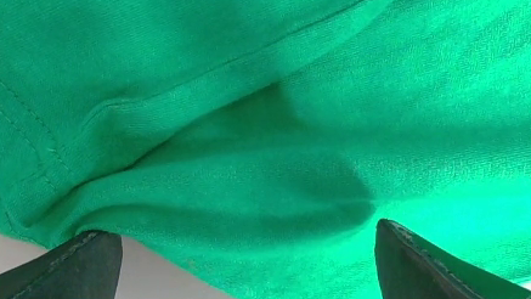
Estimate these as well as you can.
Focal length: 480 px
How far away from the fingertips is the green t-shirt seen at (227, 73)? 5.1 cm
